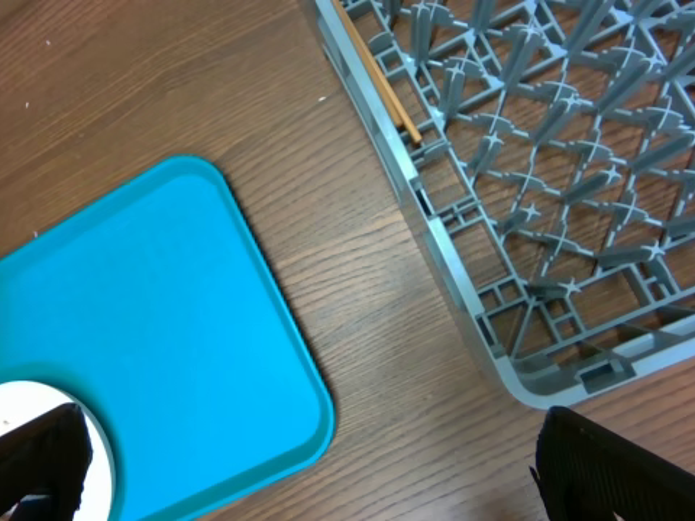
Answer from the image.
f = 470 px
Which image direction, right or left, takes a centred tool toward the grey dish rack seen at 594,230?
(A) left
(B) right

(B)

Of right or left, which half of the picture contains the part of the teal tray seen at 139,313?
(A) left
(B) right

(A)

